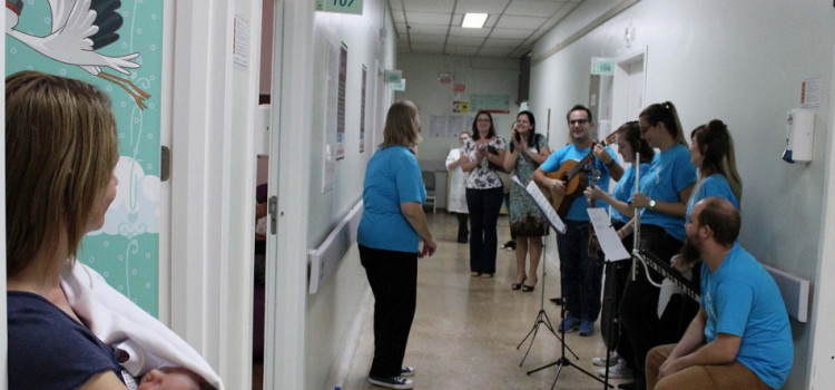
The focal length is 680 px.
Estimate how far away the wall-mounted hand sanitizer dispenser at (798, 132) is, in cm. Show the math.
Opposite edges: (800, 107), (794, 163)
Physical span ≈ 20.6 cm
Apparent span = √((800 - 794)² + (163 - 107)²) = 56 px
Distance from the camera = focal length · physical span / apparent span = 680 · 20.6 / 56 = 250.1 cm
